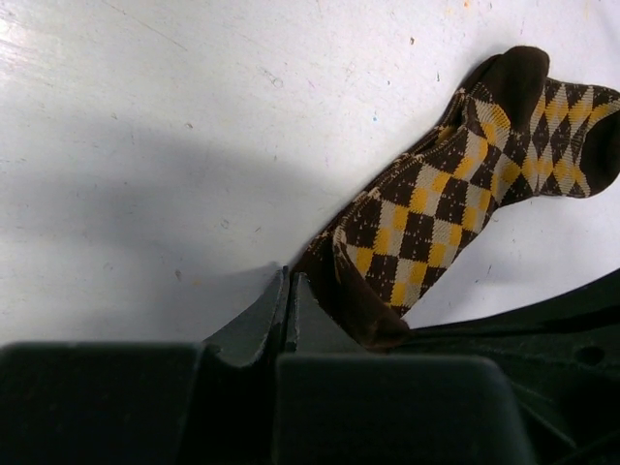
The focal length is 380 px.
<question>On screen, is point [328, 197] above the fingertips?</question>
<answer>yes</answer>
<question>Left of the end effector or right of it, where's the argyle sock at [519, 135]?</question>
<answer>right</answer>
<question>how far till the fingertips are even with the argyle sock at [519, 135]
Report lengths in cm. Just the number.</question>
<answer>11</answer>
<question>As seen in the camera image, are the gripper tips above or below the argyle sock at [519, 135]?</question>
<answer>below</answer>
